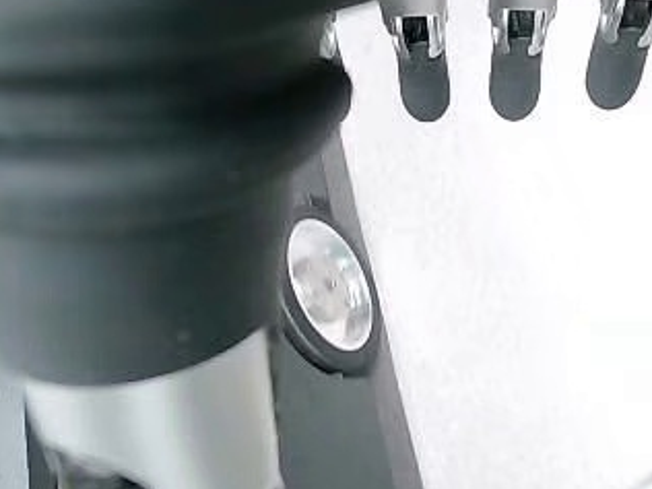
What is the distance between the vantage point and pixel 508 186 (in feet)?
2.17

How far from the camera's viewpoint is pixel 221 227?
2.47 inches

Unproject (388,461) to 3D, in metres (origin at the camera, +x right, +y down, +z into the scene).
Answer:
(0.063, 0.219, 0.645)

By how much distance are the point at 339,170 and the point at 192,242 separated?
707 mm

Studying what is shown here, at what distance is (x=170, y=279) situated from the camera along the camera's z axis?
0.06 m

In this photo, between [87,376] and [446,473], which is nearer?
[87,376]

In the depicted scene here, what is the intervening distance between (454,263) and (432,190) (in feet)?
0.28

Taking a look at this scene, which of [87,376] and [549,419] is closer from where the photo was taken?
[87,376]

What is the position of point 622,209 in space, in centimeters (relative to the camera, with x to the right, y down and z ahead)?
(29.1, -3.5, 60.7)

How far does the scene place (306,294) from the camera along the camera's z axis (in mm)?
602

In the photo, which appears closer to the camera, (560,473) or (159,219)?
(159,219)

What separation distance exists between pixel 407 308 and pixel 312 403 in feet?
0.55

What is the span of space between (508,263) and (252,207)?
615mm

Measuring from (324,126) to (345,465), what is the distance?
564 mm

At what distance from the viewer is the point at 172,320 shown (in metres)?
0.07

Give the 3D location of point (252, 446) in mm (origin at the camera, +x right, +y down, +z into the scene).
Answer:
(-8, 24, 79)

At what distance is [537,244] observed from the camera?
63.7cm

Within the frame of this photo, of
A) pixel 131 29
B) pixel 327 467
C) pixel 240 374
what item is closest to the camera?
pixel 131 29

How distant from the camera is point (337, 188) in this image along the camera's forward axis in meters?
0.76

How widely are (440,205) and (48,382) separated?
2.111ft

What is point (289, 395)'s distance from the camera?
545 mm

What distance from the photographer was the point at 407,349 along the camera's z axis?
674mm

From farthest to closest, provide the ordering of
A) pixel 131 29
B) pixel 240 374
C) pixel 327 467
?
pixel 327 467 → pixel 240 374 → pixel 131 29
